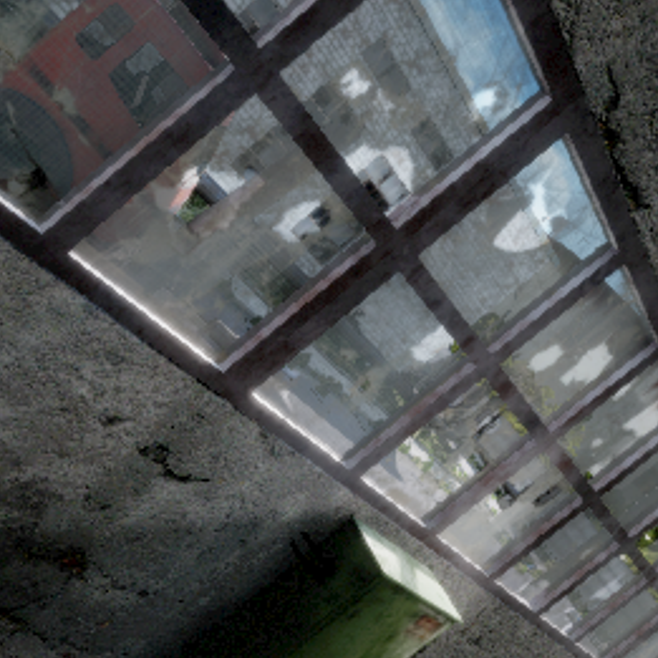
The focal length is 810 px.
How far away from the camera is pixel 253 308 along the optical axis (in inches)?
969

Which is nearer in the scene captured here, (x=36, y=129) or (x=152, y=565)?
(x=152, y=565)

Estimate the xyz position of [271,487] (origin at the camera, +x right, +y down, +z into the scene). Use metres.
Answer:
(-0.36, 0.96, 5.05)

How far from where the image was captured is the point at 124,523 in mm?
4668

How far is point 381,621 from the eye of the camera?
5723mm

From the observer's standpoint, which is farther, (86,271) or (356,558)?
(356,558)

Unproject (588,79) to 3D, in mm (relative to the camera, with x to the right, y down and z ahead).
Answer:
(1329, -1287, 4043)

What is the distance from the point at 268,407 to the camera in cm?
465

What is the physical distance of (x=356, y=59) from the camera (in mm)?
30483

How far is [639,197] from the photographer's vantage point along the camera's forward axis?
4.81 m

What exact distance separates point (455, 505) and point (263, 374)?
2508mm

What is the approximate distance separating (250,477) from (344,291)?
4.43 feet

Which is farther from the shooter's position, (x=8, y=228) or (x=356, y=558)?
(x=356, y=558)

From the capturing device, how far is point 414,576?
593 centimetres

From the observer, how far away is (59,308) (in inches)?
141

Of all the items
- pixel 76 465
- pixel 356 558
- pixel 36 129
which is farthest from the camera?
pixel 36 129

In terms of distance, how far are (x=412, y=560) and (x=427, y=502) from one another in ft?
71.0

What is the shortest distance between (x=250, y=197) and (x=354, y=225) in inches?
1093

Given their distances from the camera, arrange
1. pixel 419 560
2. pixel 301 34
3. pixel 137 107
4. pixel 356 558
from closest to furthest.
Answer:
pixel 301 34, pixel 356 558, pixel 419 560, pixel 137 107

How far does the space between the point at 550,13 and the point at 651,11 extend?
23.8 inches

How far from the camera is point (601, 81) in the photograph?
409 cm

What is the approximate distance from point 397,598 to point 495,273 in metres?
37.5

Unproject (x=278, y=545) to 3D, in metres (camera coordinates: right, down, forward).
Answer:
(-0.34, 1.42, 5.47)
